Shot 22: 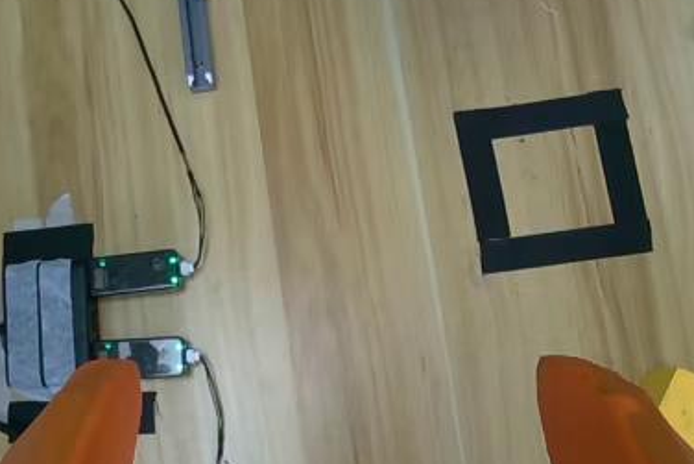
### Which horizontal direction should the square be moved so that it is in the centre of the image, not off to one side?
Left

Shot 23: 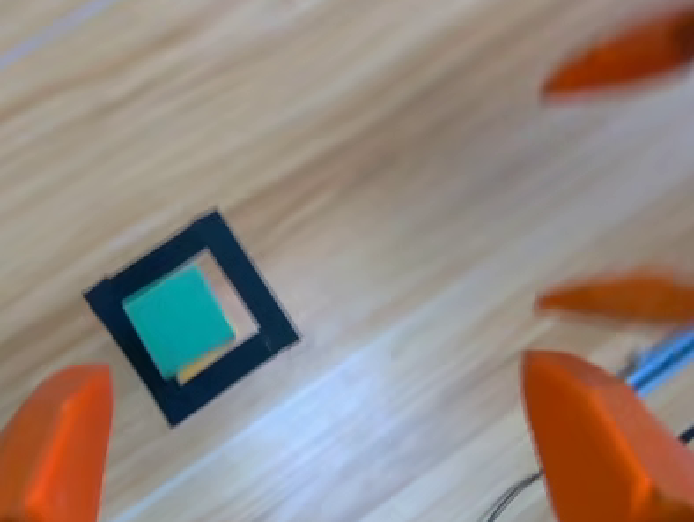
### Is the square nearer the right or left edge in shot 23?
Left

